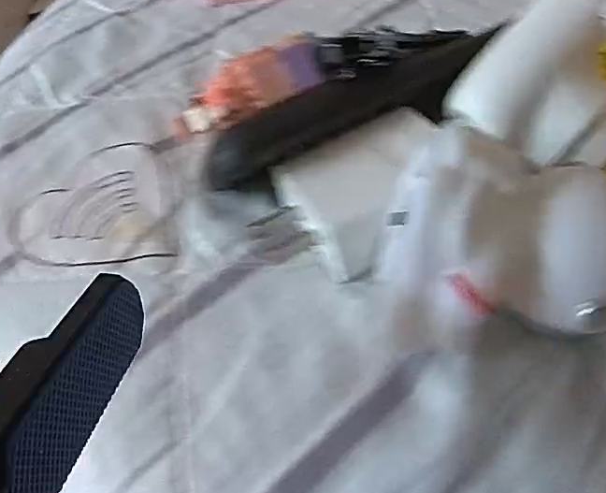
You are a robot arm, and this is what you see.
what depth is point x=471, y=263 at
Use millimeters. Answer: 118 mm
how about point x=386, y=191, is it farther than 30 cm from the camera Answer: no
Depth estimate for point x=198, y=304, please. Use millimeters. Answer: 167 mm
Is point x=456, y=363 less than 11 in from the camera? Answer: yes
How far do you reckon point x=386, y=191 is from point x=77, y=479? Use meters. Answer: 0.120 m
